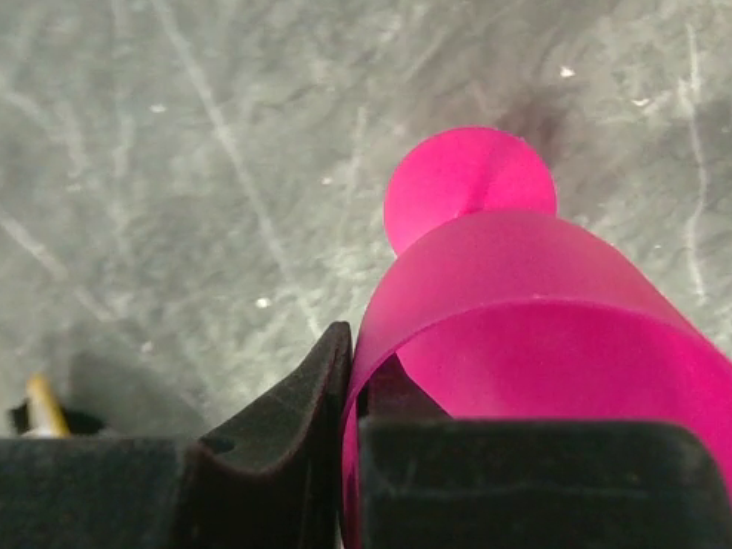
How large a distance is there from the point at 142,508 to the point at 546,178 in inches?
9.14

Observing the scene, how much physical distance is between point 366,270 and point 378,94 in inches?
3.95

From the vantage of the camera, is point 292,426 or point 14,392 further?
point 14,392

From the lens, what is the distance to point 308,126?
1.018 feet

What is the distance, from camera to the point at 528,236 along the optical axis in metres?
0.125

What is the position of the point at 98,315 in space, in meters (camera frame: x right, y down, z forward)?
(-0.194, 0.029, 0.426)

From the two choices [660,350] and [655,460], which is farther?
[660,350]

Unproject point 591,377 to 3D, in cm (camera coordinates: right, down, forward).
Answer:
(6.1, 2.8, 15.6)

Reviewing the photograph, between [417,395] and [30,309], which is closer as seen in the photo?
[417,395]

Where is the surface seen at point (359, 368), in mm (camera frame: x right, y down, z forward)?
(-1, 17, 109)

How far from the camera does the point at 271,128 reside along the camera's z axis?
1.040 ft

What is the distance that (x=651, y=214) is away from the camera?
27.5cm

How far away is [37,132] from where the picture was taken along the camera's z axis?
1.210ft

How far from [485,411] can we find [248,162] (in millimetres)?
220

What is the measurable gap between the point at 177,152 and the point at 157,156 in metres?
0.014

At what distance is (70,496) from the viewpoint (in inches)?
1.26

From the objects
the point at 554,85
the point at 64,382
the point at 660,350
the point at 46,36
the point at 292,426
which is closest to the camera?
the point at 292,426

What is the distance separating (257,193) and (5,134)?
180mm

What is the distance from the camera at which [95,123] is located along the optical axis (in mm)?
352

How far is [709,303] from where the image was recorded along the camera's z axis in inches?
11.22

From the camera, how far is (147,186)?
361 millimetres

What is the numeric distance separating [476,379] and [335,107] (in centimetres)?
18.3

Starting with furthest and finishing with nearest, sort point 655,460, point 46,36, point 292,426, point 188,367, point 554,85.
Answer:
1. point 188,367
2. point 46,36
3. point 554,85
4. point 292,426
5. point 655,460
